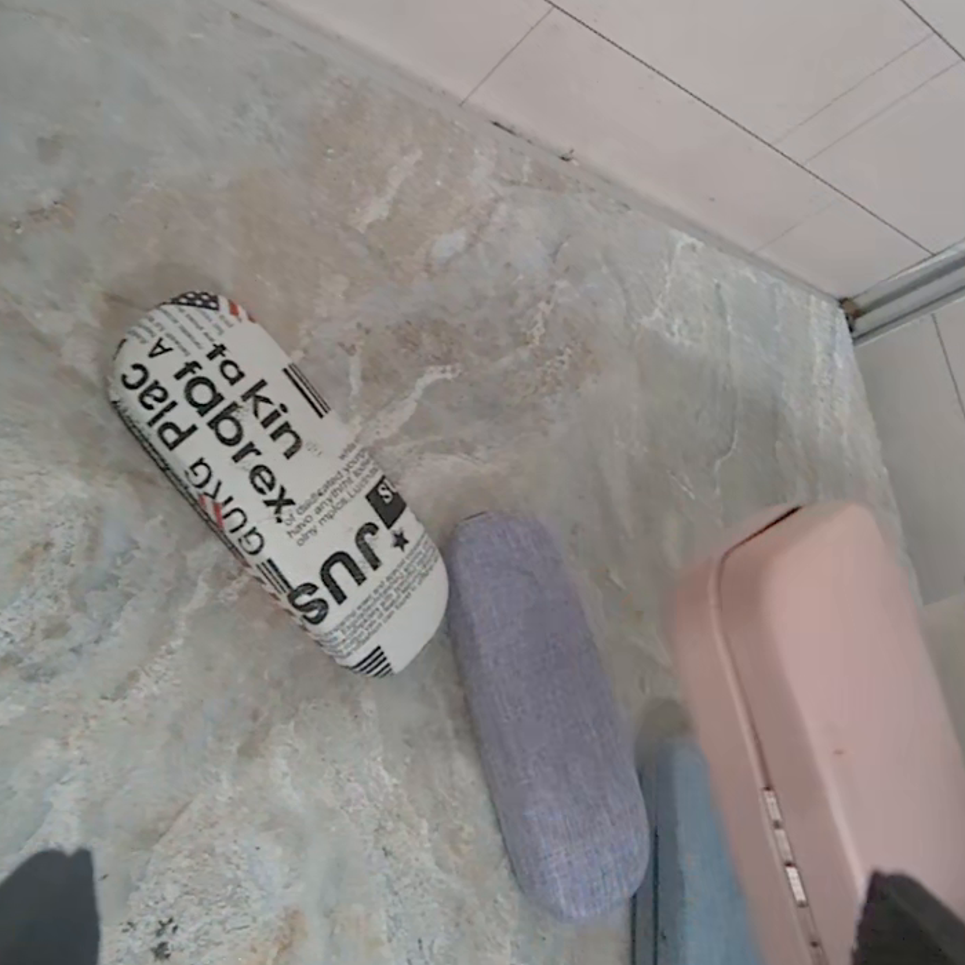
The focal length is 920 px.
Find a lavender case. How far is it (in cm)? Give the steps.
Position in the image: (545, 717)
Endpoints: (474, 735), (612, 696)
Span in the image = sqrt((612 - 474)^2 + (735 - 696)^2) = 143 px
Actual span ≈ 6.1 cm
Depth = focal length * actual span / span in the image = 920 * 6.1 / 143 = 39.2 cm
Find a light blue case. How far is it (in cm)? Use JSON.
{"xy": [689, 917], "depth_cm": 39.5}
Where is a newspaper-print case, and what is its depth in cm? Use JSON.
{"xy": [279, 490], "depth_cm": 33.6}
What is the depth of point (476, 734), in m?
0.387
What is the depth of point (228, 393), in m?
0.337
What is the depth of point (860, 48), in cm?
55.9
